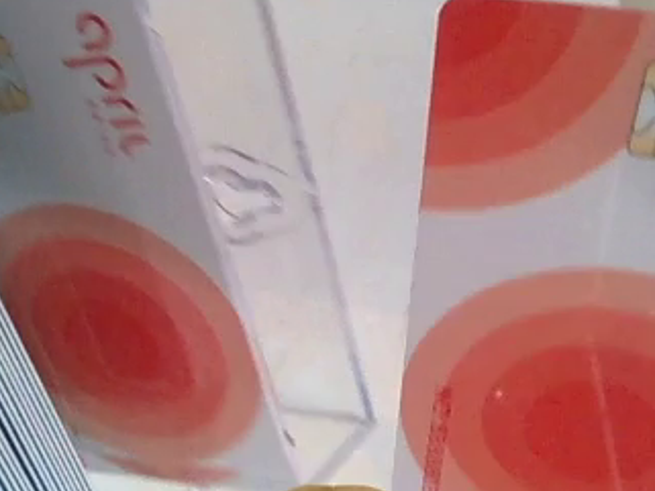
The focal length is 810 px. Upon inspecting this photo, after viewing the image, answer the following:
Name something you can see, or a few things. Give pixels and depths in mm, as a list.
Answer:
- red card [596, 373]: 110 mm

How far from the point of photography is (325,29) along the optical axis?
289mm

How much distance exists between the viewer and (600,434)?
116mm

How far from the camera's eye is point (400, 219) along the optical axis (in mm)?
349

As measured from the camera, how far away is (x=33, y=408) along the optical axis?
0.392ft

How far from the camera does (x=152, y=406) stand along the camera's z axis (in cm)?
13.8

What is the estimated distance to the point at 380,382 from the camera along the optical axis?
353 millimetres

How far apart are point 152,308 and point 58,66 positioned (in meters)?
0.040

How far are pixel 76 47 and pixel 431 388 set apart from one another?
69 mm

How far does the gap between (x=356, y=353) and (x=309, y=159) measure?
8.8 cm

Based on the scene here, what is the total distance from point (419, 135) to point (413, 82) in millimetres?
24

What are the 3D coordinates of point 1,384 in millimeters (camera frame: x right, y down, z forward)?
(-47, 20, 115)

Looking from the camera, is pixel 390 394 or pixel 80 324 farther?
pixel 390 394

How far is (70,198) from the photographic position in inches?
4.66

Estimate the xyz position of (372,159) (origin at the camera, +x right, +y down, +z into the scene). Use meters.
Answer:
(0.018, -0.035, 0.325)

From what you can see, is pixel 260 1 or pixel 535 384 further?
pixel 260 1

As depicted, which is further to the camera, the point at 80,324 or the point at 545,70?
the point at 80,324

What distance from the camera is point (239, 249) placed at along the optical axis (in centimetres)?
26.7
